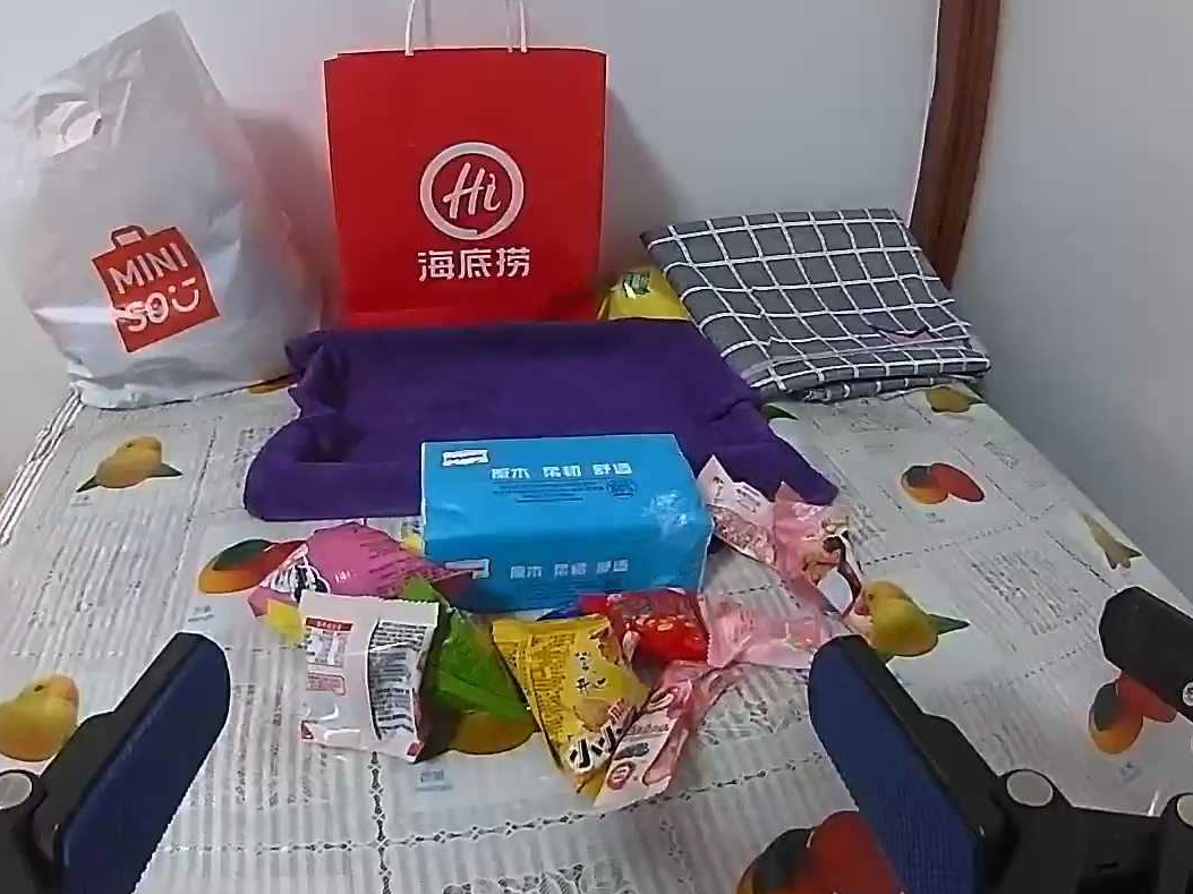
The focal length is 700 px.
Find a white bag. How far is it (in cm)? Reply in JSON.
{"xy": [133, 214], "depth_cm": 44.7}
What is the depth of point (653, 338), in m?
0.608
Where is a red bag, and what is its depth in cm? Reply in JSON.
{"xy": [466, 158], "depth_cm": 52.2}
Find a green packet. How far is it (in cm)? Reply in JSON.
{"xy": [466, 674], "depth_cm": 30.1}
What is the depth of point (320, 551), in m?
0.326
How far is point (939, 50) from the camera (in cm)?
62.5
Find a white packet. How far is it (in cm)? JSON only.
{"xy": [365, 644], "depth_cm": 28.7}
